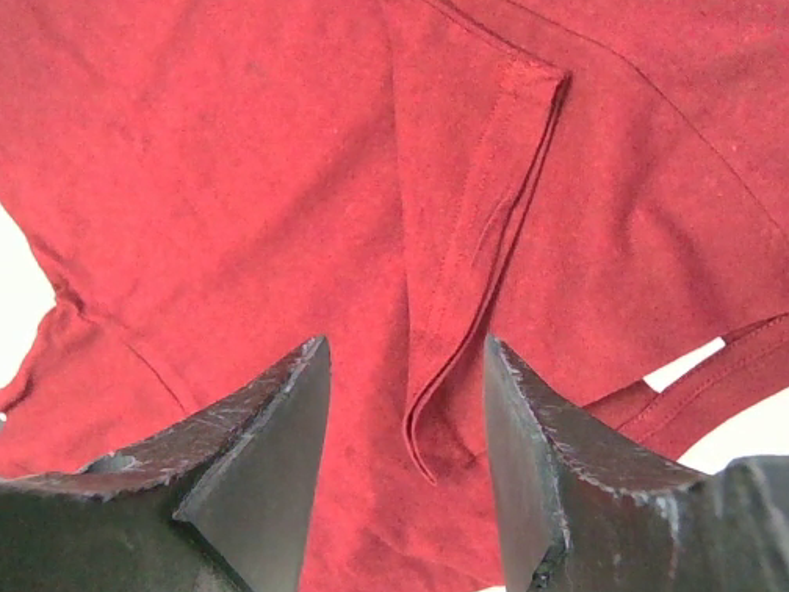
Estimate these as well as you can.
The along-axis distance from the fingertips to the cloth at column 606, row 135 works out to 4 in.
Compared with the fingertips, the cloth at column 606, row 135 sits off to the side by 3 in to the right.
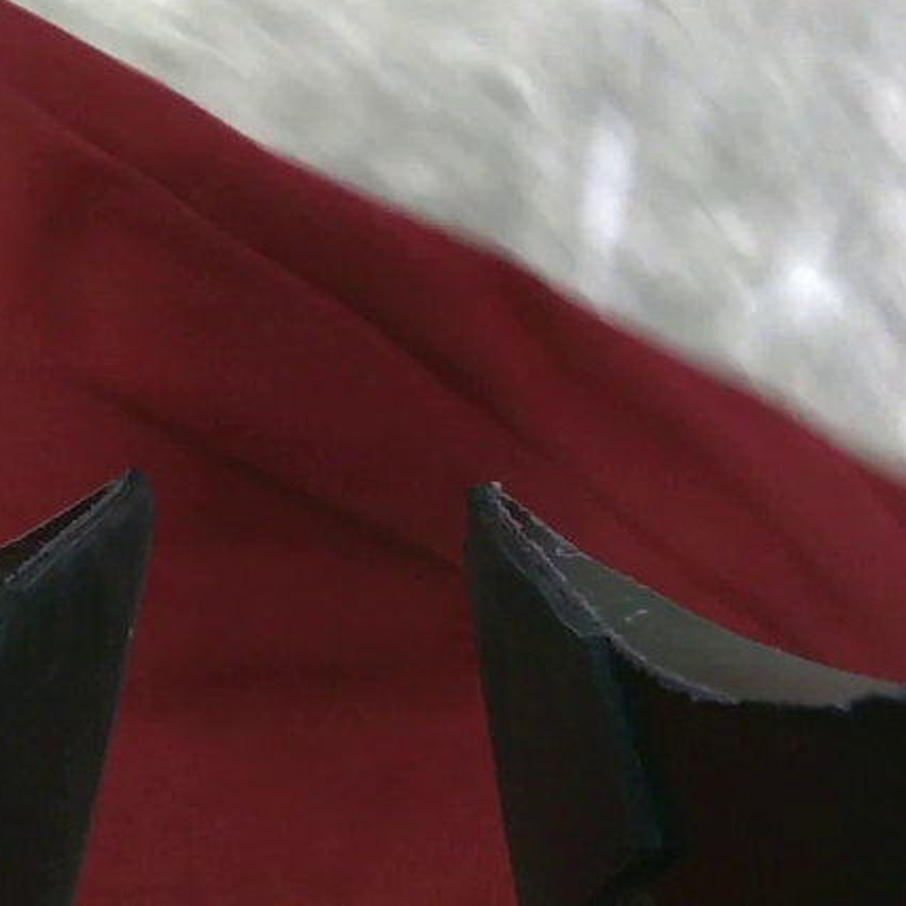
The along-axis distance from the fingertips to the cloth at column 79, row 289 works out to 2 in.
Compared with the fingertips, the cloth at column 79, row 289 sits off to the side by 2 in to the left.
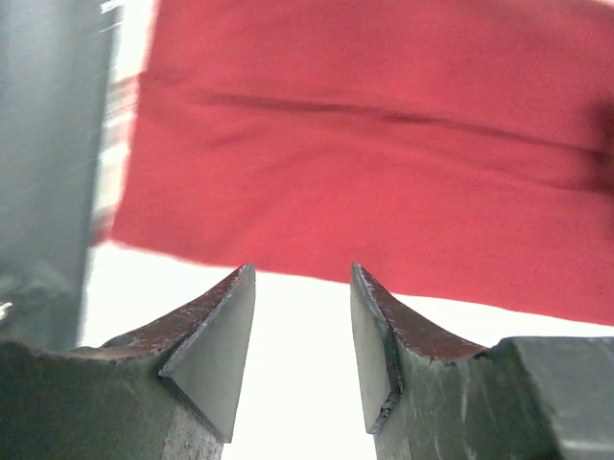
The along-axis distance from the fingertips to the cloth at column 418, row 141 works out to 6 in.
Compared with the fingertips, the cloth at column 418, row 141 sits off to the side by 3 in to the right.
